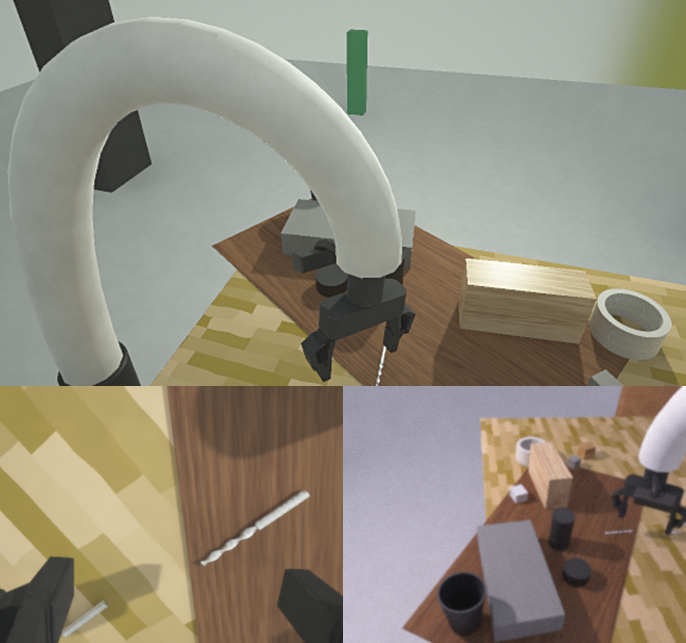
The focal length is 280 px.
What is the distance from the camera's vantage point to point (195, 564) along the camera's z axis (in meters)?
0.19

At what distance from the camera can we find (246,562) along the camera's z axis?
18.7 centimetres

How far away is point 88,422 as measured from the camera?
154 mm

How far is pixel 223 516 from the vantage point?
175 mm

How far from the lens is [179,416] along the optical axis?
0.500 feet
